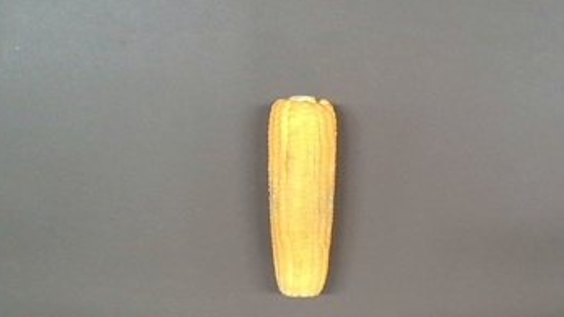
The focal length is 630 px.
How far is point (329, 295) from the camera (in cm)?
53.5
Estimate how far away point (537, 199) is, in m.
0.521
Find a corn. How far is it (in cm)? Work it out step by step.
Pixel: (303, 122)
Edge pixels: (302, 96), (302, 296)
Span in the image = 296 − 96 = 200 px
Physical span ≈ 15.5 cm
Depth = focal length × physical span ÷ span in the image = 630 × 15.5 ÷ 200 = 48.8 cm
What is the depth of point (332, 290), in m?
0.534
